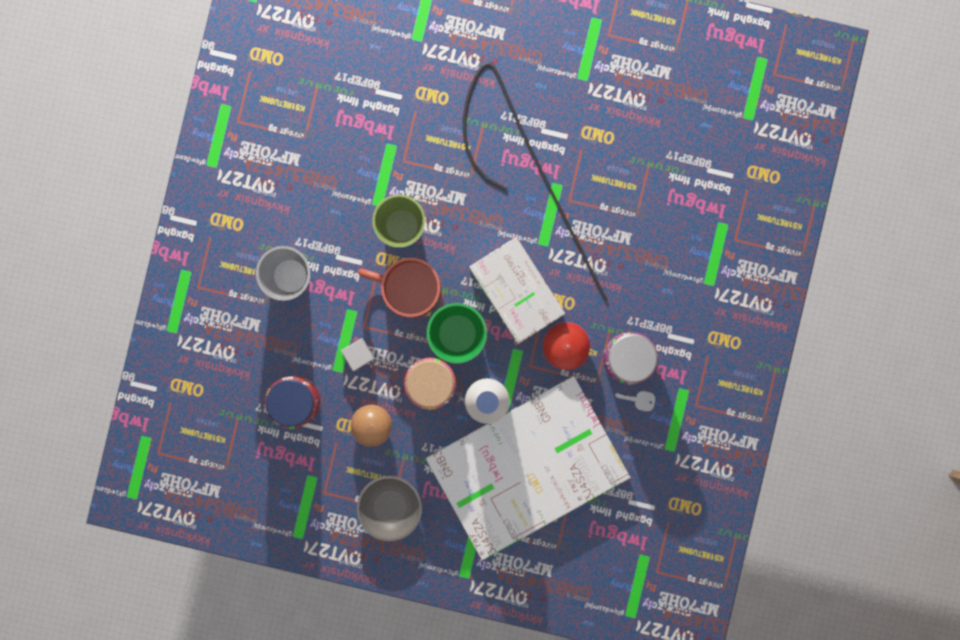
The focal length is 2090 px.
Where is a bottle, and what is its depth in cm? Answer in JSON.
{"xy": [487, 400], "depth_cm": 271.5}
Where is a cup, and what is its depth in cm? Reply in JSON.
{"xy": [283, 273], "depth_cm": 287.9}
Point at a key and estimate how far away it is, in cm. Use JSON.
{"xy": [641, 400], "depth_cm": 287.7}
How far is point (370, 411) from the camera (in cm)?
283.1
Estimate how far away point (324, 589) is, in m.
3.82
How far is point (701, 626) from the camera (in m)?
2.88
